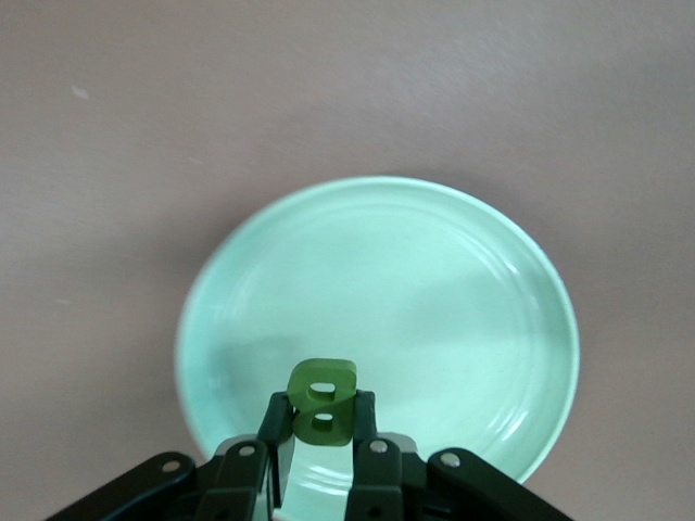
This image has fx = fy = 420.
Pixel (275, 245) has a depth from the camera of 212 millimetres.
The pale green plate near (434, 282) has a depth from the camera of 219 millimetres.
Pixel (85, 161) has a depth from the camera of 210 millimetres.
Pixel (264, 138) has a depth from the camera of 207 millimetres.
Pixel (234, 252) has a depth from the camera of 200 millimetres.
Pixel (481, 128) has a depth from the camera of 204 millimetres.
